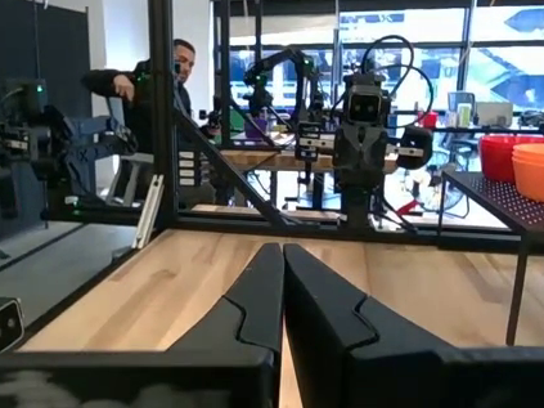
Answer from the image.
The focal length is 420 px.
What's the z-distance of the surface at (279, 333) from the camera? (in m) Maybe 0.064 m.
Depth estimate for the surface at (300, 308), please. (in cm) About 8.7 cm from the camera.
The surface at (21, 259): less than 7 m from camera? Yes
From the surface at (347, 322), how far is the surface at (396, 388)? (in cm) 1.9 cm or so.
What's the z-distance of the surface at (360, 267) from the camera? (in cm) Estimated at 65.9 cm.
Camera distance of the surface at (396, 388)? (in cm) Roughly 4.8 cm.
